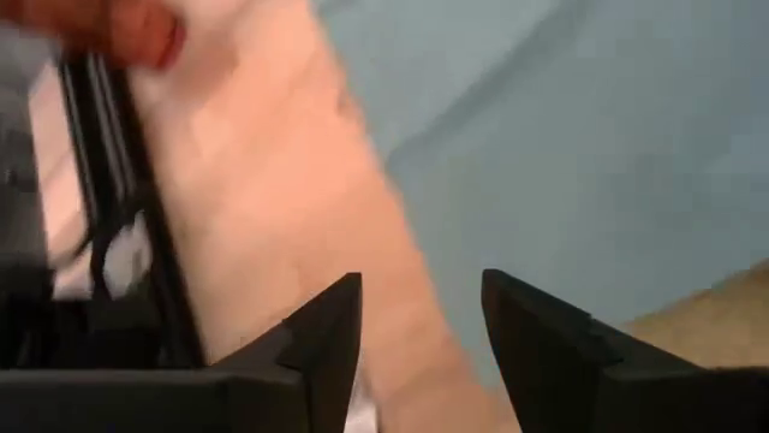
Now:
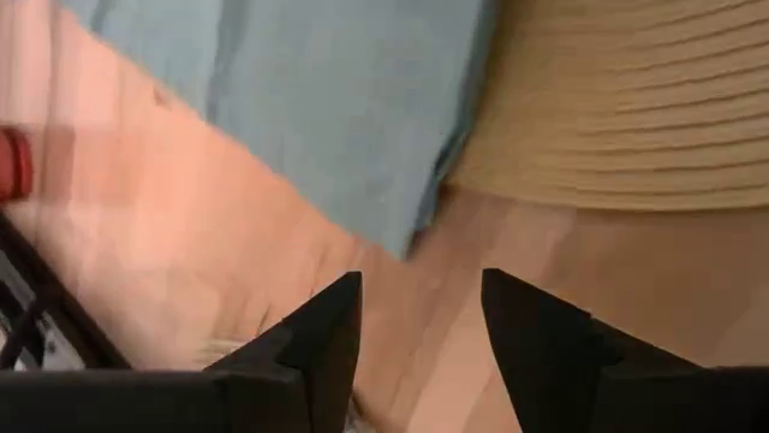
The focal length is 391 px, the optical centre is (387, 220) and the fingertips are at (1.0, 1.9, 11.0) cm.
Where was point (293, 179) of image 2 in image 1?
[426, 257]
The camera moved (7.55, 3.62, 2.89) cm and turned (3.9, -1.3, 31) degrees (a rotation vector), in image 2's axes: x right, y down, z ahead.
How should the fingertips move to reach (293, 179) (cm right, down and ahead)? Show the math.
In image 1: (426, 257)
Lens distortion: small
Without the rotation = (426, 257) rotated by (-3.9, 1.3, -31) degrees = (456, 255)
Parallax in x = 456 - 293 = 163 px
Pixels from centre = 456 - 387 = 69 px
Depth = (focal length * move right - pixels from centre * move ahead) / parallax = (391 * 7.55 - 69 * 2.89) / 163 = (2952.05 - 199.41) / 163 = 2752.64 / 163 = 16.9 cm
Right of the camera = (x - centre x) * depth / focal length = (293 - 387) * 16.9 / 391 = -4.1 cm
Down from the camera = (y - centre y) * depth / focal length = (179 - 220) * 16.9 / 391 = -1.8 cm
Offset = (right, down, depth) - fingertips = (-4.1, -1.8, 16.9) - (1.0, 1.9, 11.0) = (-5.1, -3.7, 5.9) cm
Between the fingers? no
